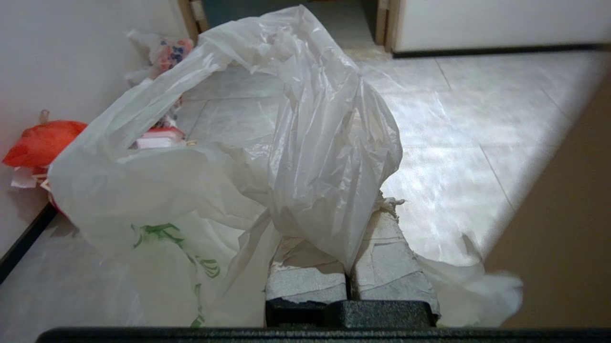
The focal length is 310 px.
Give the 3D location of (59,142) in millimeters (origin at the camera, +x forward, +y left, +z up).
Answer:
(933, 748, 96)

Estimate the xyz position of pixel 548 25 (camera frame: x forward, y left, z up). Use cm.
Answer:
(161.9, -128.3, 78.7)

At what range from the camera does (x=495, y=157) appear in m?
1.153

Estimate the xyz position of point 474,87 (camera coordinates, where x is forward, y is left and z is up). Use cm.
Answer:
(150.9, -82.7, 42.5)

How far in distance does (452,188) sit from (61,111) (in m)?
1.454

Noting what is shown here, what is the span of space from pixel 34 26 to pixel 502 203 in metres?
1.692

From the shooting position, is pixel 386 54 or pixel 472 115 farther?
pixel 386 54

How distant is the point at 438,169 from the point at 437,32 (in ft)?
3.130

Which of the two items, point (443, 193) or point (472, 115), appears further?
point (472, 115)

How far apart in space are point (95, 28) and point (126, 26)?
0.739ft

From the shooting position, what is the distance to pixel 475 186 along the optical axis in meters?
1.058

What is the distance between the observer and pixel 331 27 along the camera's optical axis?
2205 millimetres

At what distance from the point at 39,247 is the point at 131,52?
101.6 cm

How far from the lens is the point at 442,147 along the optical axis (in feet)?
3.987

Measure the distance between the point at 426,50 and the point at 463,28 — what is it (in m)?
0.207

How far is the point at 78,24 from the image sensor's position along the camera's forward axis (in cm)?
124.4

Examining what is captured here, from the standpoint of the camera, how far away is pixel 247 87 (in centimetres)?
167.7

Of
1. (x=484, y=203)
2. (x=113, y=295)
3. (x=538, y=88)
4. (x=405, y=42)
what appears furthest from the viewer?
(x=405, y=42)

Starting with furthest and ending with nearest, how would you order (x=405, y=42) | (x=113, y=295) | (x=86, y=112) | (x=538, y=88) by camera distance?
(x=405, y=42) → (x=538, y=88) → (x=86, y=112) → (x=113, y=295)

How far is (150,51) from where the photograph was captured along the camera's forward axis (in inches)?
62.09

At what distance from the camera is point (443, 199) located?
1.032 metres

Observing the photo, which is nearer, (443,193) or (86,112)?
(443,193)

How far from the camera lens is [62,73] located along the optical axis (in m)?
1.166
